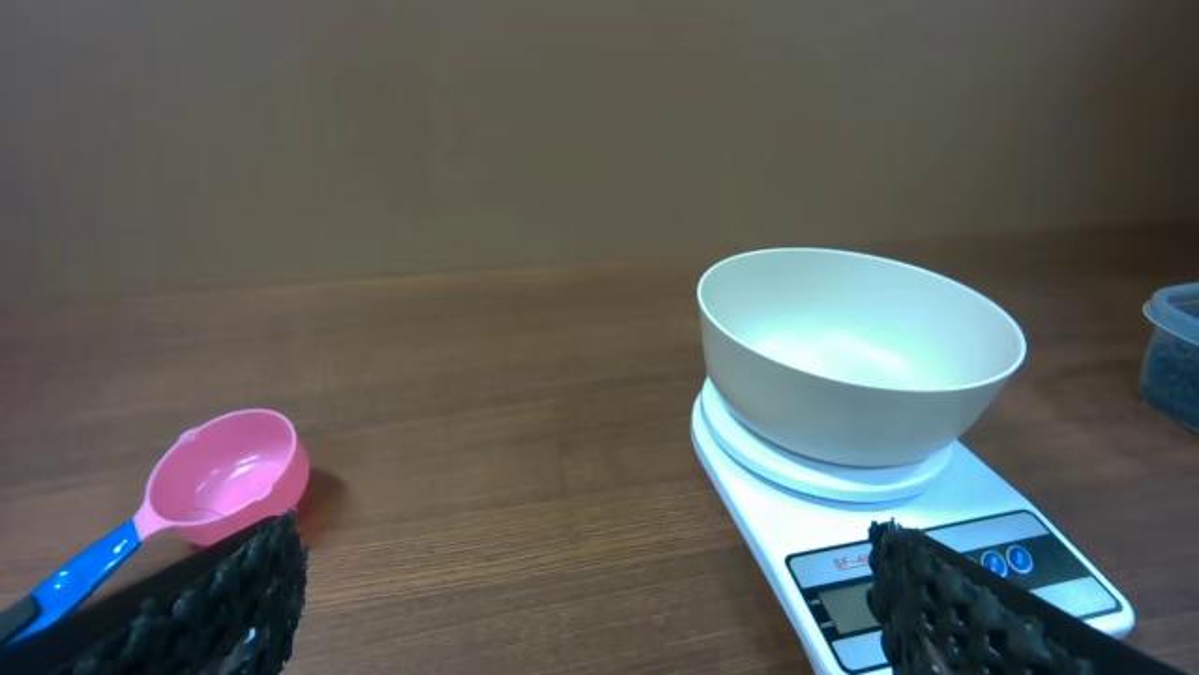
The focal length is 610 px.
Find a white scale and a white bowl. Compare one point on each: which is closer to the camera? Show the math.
White scale: pixel (806, 505), depth ≈ 31.1 cm
White bowl: pixel (864, 355), depth ≈ 39.7 cm
Comparison: 31.1 < 39.7
Closer to the camera: white scale
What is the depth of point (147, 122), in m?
0.495
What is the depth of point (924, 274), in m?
0.375
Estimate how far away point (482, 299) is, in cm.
56.1
